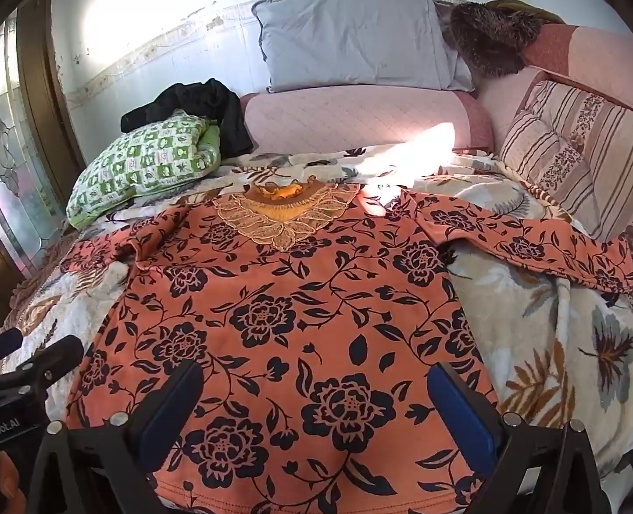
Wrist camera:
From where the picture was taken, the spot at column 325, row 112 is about 0.645 metres away.
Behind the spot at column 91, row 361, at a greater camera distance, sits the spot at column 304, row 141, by 0.422 metres.
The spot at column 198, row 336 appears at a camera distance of 0.275 metres.
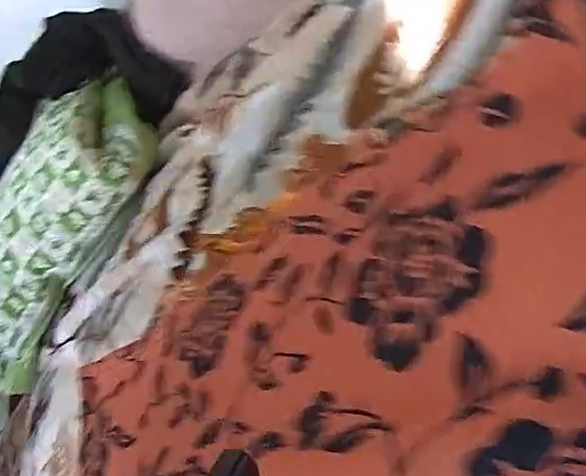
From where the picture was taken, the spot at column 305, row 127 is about 0.456 metres away.
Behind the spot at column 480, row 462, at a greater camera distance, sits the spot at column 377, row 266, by 0.092 metres.
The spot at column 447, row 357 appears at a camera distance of 0.181 metres.
